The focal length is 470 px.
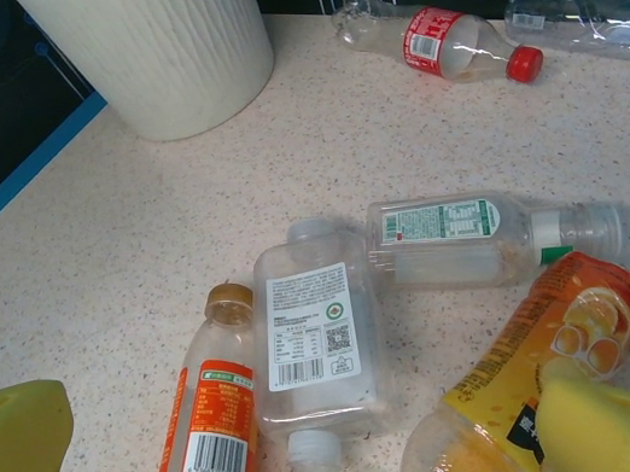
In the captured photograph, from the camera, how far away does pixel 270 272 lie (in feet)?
1.15

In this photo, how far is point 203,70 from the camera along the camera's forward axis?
0.51 m

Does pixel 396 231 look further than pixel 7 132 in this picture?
No

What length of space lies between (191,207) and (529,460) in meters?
0.38

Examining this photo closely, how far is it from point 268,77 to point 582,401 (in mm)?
570

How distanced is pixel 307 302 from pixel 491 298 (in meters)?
0.13

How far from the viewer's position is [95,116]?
2.233 ft

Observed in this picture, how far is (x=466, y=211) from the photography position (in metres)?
0.32

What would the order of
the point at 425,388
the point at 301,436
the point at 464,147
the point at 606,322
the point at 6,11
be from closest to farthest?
the point at 606,322 → the point at 301,436 → the point at 425,388 → the point at 464,147 → the point at 6,11

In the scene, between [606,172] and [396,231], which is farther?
[606,172]

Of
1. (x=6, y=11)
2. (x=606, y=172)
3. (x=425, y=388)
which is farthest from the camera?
(x=6, y=11)

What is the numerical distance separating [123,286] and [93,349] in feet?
0.22

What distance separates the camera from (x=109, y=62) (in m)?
0.48

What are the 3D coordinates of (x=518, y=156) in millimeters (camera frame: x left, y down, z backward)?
(-175, -69, -412)

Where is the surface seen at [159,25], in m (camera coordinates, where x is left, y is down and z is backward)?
(0.154, -0.209, -0.457)

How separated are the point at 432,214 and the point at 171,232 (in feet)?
0.90

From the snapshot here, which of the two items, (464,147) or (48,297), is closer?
(464,147)

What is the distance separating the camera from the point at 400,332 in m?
0.35

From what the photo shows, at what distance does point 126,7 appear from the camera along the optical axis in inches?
17.09

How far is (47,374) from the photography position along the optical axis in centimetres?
42.2

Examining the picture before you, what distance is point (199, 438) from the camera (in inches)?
11.00

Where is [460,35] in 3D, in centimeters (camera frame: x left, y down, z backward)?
(-13.8, -19.0, -44.9)

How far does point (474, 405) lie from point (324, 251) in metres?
0.15
